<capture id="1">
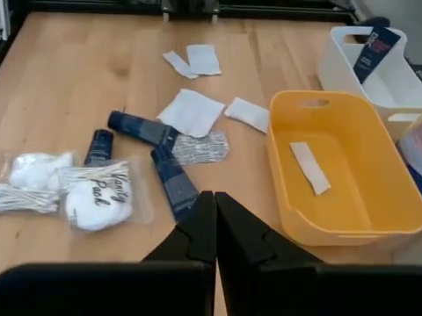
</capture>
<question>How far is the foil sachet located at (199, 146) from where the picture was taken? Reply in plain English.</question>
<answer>The camera is separated from the foil sachet located at (199, 146) by 0.43m.</answer>
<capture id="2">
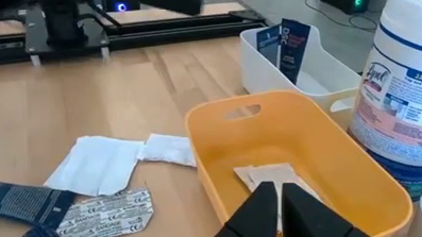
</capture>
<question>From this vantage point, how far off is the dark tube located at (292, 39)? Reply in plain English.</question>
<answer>The dark tube located at (292, 39) appears at a camera distance of 0.50m.</answer>
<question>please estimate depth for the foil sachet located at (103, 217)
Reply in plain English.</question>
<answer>Looking through the camera, the foil sachet located at (103, 217) is about 0.34m away.</answer>
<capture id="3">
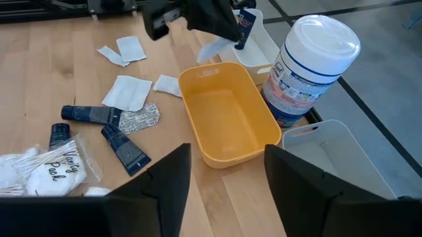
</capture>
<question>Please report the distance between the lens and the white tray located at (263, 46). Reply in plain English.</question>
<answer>The white tray located at (263, 46) lies at roughly 0.58m from the camera.</answer>
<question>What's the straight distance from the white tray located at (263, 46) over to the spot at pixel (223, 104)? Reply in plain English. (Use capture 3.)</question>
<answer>The estimated distance from the spot at pixel (223, 104) to the white tray located at (263, 46) is 0.22m.</answer>
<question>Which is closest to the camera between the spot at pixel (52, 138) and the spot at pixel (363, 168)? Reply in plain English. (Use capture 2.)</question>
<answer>Checking the spot at pixel (52, 138) against the spot at pixel (363, 168), the one with less depth is the spot at pixel (363, 168).</answer>
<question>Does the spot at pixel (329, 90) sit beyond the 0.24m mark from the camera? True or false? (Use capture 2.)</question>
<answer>True</answer>
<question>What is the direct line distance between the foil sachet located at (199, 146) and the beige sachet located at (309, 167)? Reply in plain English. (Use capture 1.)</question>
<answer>The segment joining the foil sachet located at (199, 146) and the beige sachet located at (309, 167) has a length of 0.16m.</answer>
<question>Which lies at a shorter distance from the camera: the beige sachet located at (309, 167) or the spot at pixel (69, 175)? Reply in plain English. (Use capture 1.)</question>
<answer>Measured from the camera, the closer of the beige sachet located at (309, 167) and the spot at pixel (69, 175) is the spot at pixel (69, 175).</answer>
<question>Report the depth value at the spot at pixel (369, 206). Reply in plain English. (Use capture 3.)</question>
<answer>The spot at pixel (369, 206) appears at a camera distance of 0.05m.</answer>
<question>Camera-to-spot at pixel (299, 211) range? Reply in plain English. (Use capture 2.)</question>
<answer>The camera sees the spot at pixel (299, 211) at a depth of 0.08m.</answer>
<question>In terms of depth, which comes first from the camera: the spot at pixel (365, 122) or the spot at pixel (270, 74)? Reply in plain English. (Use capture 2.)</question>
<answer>In the comparison between the spot at pixel (365, 122) and the spot at pixel (270, 74), the closer to the camera is the spot at pixel (365, 122).</answer>
